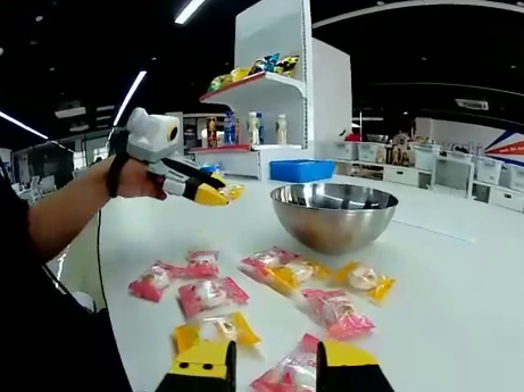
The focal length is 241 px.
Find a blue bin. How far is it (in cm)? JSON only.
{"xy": [300, 170], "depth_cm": 100.8}
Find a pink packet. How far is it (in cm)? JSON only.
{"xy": [288, 390], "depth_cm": 13.6}
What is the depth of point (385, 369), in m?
0.156
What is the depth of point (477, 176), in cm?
157.7
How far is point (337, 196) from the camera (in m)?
0.441
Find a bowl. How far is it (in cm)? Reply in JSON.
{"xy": [333, 224], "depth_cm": 28.9}
